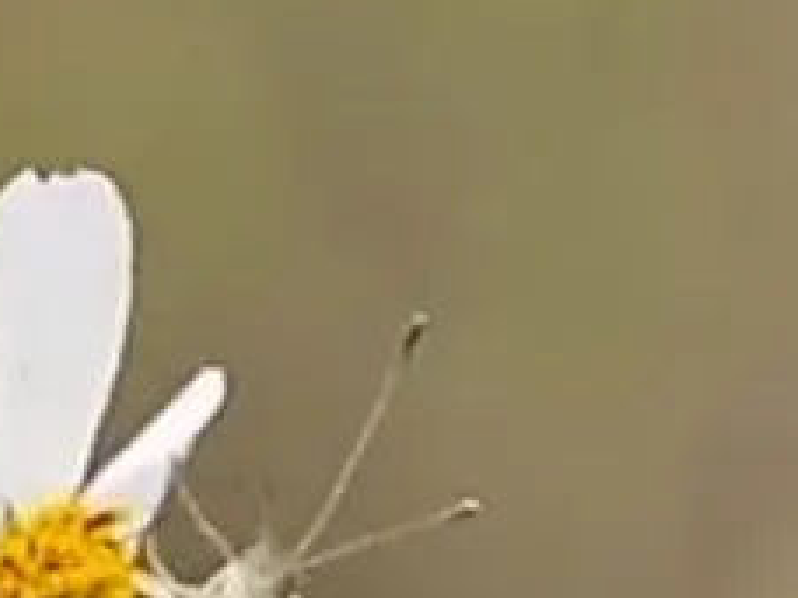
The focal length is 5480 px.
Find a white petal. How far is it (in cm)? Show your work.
Position in the image: (47, 323)
Edge pixels: (33, 501), (61, 176)
Span in the image = √((61 - 33)² + (501 - 176)²) = 326 px
Actual span ≈ 1.2 cm
Distance = focal length × actual span / span in the image = 5480 × 1.2 / 326 = 20.2 cm
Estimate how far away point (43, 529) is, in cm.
20.8
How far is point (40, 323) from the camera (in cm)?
20.8
